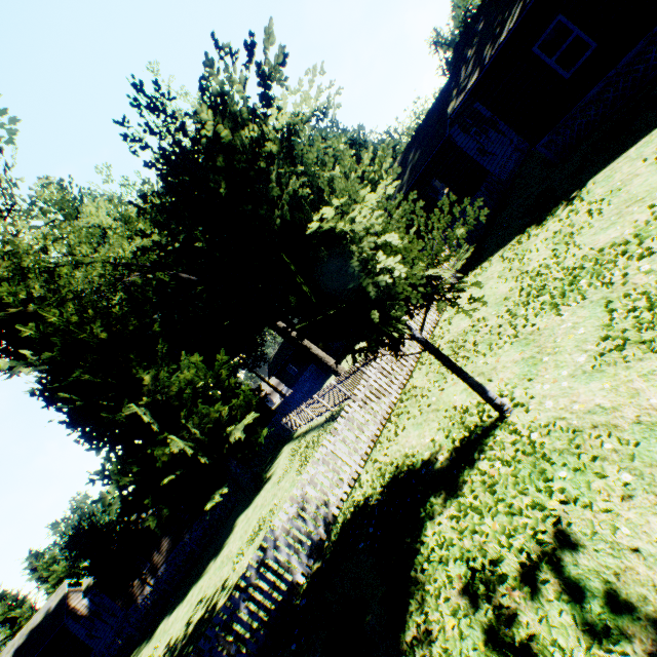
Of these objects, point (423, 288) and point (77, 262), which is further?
point (77, 262)

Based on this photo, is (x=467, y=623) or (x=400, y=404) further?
(x=400, y=404)

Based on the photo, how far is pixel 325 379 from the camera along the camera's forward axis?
1174 inches

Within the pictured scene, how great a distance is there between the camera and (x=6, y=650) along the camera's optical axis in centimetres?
2461

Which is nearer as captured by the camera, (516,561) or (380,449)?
(516,561)

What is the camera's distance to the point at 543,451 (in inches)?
163

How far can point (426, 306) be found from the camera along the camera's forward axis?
205 inches

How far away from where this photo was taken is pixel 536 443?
4.40 meters

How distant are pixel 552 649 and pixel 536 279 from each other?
22.4ft

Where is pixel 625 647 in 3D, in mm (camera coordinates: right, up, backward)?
(2385, -2558, -2637)

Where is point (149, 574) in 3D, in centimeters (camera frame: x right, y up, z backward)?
(-1532, -2103, -2809)

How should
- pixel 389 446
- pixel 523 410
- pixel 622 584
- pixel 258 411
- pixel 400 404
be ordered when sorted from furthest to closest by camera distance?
pixel 258 411
pixel 400 404
pixel 389 446
pixel 523 410
pixel 622 584

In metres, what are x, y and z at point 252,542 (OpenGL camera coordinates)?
(-3.03, -8.49, -13.02)

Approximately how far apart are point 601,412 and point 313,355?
19.1 m

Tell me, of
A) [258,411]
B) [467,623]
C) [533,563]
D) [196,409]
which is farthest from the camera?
[258,411]

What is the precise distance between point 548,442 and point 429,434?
3.04 meters

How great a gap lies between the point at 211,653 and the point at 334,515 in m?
3.38

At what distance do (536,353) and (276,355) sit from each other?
46471 millimetres

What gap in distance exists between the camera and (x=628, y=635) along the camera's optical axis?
2.67m

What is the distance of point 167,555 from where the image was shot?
29031 mm

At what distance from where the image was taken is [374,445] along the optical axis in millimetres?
8977

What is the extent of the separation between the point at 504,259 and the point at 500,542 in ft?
29.2

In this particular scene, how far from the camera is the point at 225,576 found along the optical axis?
13.2 metres
